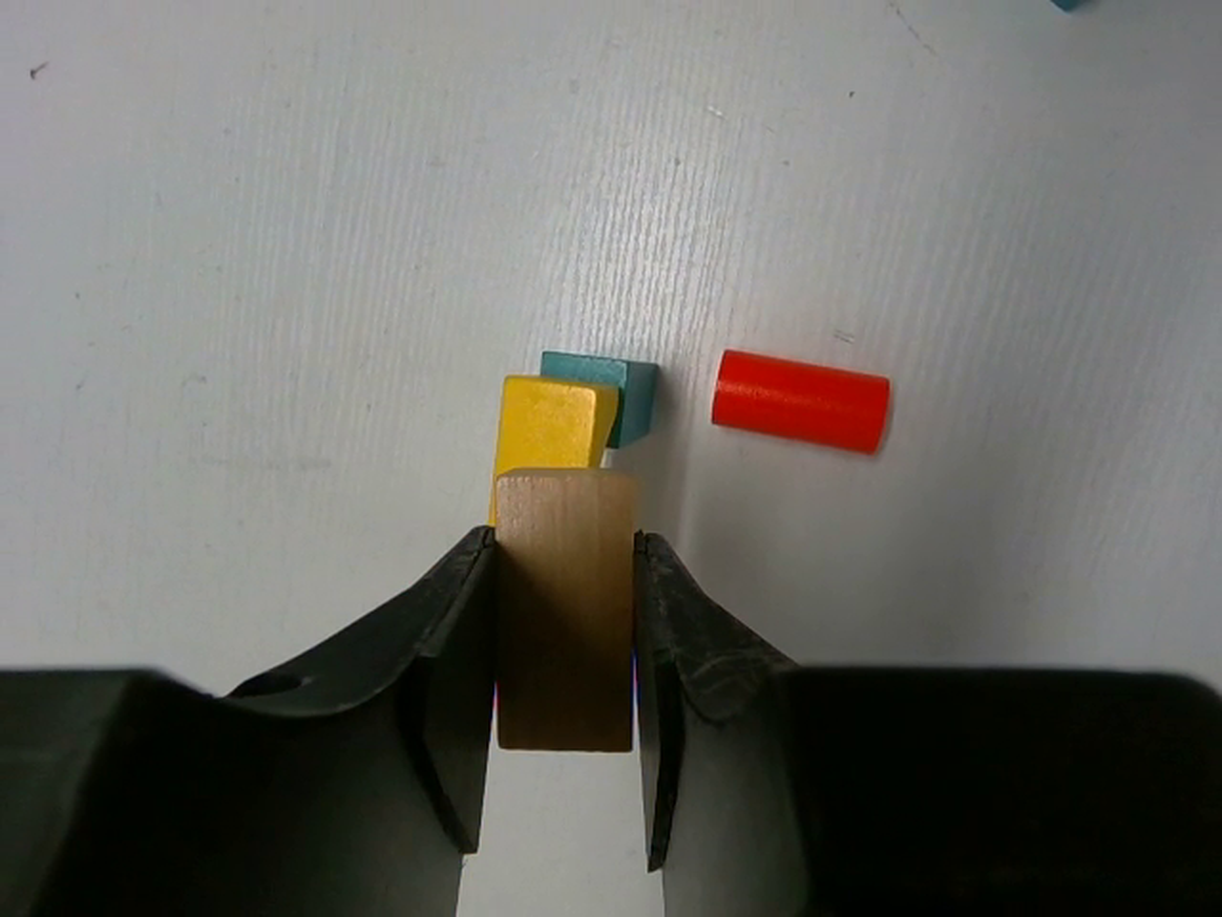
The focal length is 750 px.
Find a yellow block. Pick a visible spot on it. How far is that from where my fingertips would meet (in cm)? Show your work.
Where the fingertips would meet: pixel (569, 550), depth ≈ 14.9 cm
Yellow block: pixel (554, 419), depth ≈ 18.5 cm
Forward = object depth − fingertip depth = 18.5 − 14.9 = 3.6 cm
Right of the fingertips ≈ -0.5 cm
Down from the fingertips ≈ -2.8 cm
Total distance = √(forward² + right² + down²) = √(3.6² + (-0.5)² + (-2.8)²) = 4.6 cm
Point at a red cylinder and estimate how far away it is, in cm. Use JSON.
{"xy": [799, 402], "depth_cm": 22.4}
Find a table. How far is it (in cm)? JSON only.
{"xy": [268, 232], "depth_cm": 28.1}
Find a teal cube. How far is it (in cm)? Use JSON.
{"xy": [619, 394], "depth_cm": 20.7}
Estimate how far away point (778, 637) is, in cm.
25.3
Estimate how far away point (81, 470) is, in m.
0.312
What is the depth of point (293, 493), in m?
0.290
